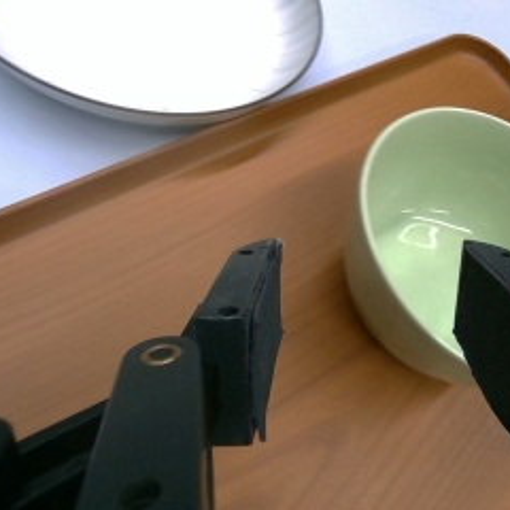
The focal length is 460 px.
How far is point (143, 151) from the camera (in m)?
0.216
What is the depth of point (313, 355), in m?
0.200
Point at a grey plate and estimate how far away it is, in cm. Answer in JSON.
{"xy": [164, 62], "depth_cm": 23.7}
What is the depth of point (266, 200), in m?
0.226
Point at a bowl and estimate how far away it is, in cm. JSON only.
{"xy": [462, 181], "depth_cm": 23.2}
